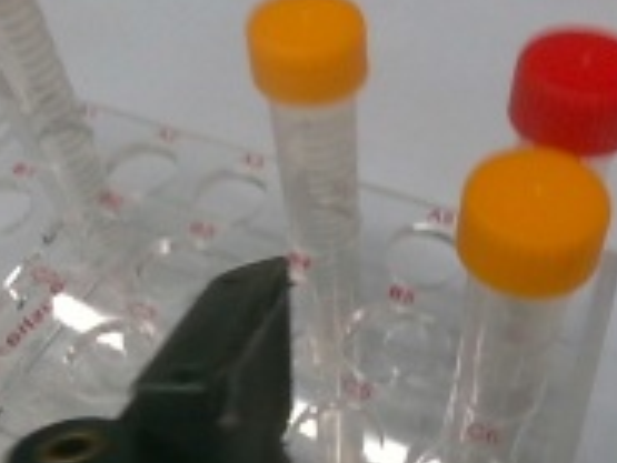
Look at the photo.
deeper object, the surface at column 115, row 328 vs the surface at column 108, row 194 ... the surface at column 108, row 194
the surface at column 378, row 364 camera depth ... 5.5 in
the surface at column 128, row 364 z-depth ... 5.7 in
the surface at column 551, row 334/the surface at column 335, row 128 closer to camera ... the surface at column 551, row 334
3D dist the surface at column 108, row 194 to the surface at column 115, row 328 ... 1.5 in
